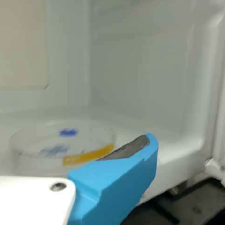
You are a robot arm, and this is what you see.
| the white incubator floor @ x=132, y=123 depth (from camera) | 30.7 cm |
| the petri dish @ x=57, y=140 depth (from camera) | 24.0 cm |
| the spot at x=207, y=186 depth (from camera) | 22.8 cm |
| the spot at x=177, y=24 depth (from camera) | 23.6 cm |
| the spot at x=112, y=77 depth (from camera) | 35.8 cm |
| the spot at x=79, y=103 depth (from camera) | 42.5 cm |
